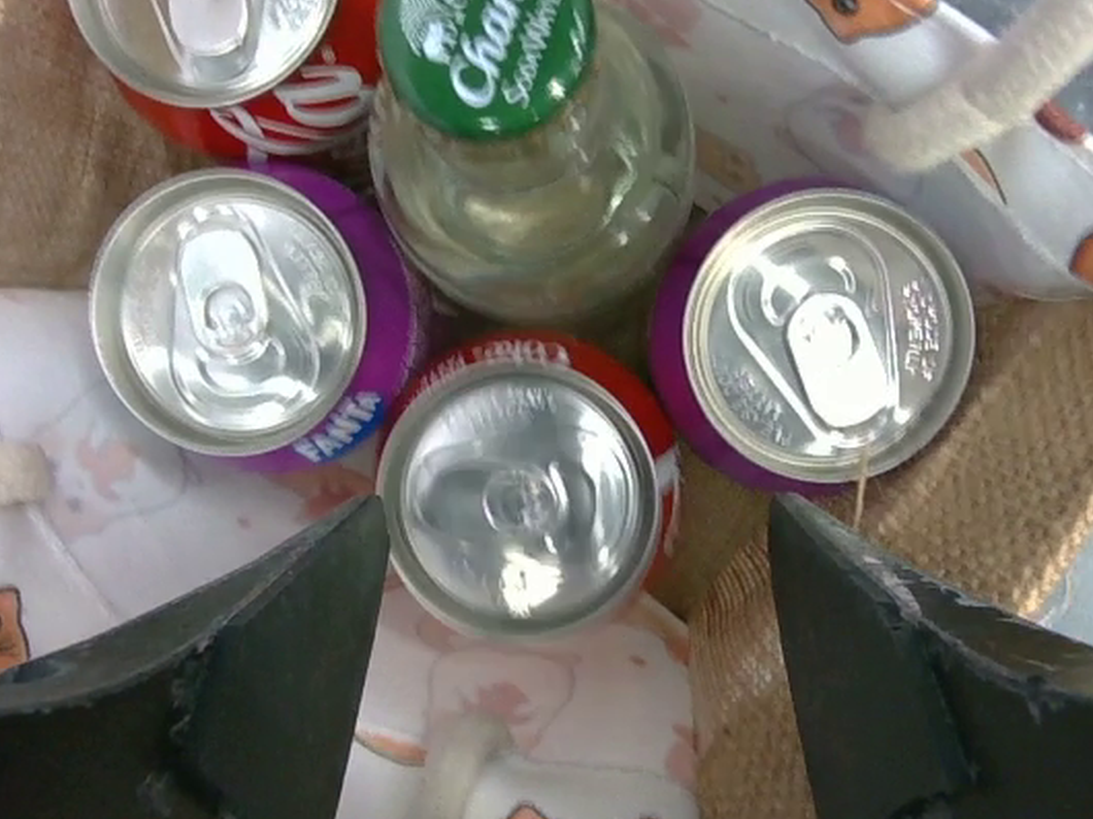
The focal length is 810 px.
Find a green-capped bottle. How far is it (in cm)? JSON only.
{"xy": [535, 126], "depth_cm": 9.8}
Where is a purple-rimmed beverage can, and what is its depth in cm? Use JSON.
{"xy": [813, 331], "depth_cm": 14.9}
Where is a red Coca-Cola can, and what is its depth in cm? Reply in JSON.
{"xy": [227, 17], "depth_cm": 14.8}
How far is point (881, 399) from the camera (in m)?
0.150
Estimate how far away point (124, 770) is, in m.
0.064
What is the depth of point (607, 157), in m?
0.134
